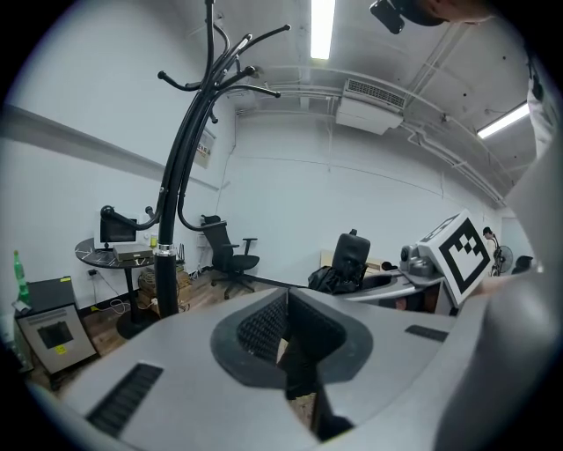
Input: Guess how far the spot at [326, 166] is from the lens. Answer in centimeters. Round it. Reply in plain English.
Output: Close to 204cm.
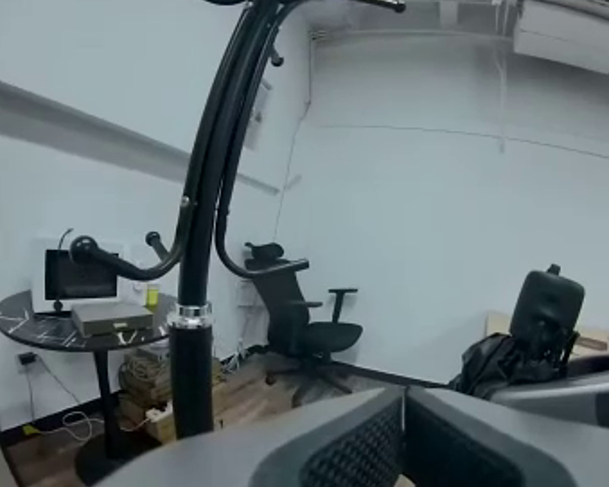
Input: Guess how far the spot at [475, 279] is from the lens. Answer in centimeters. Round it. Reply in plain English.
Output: Close to 173cm.
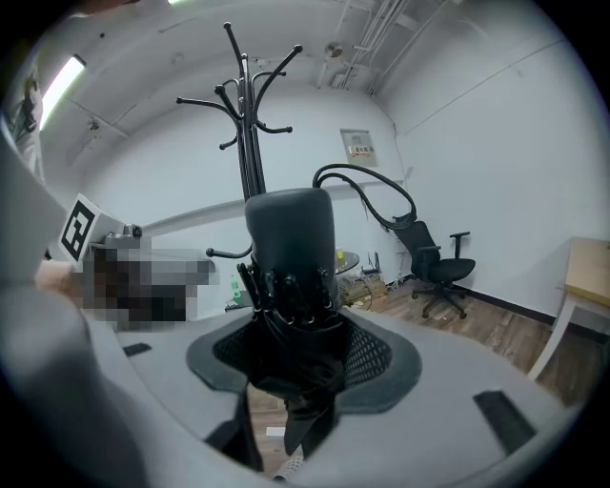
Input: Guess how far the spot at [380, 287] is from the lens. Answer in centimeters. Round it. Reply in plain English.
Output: Close to 157cm.
